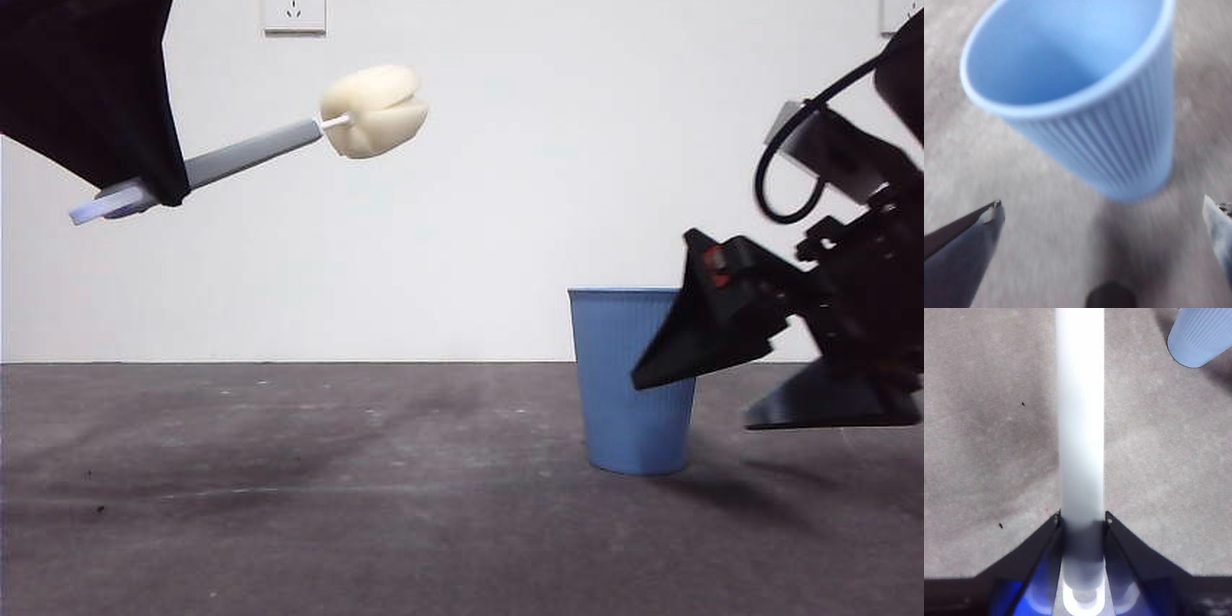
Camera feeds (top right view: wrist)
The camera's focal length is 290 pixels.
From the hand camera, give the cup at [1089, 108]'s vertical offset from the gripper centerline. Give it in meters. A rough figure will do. A correction of 0.05 m up.
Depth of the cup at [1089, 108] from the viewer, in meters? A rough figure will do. Estimated at 0.08 m.
